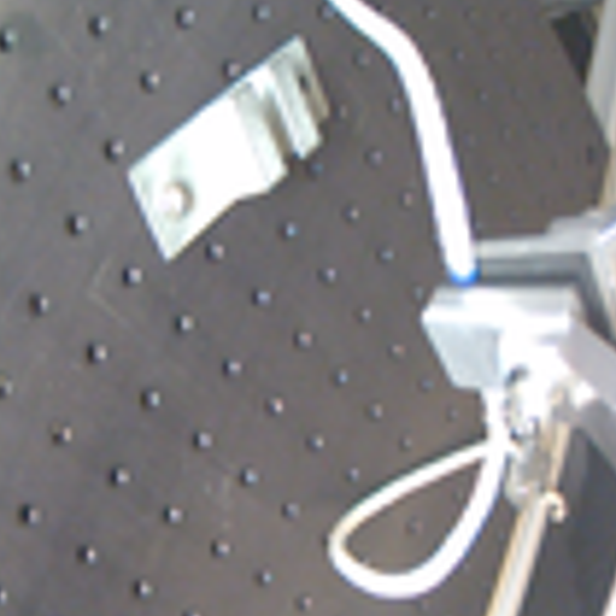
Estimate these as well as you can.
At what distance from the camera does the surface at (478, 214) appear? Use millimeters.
330 millimeters from the camera.
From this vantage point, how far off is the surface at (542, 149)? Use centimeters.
Depth: 36.8 centimeters.
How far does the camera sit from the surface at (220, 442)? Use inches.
Around 9.5 inches.
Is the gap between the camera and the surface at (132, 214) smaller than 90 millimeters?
No.
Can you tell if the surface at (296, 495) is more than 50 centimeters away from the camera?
No.
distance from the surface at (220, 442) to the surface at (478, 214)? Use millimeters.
My estimate is 175 millimeters.
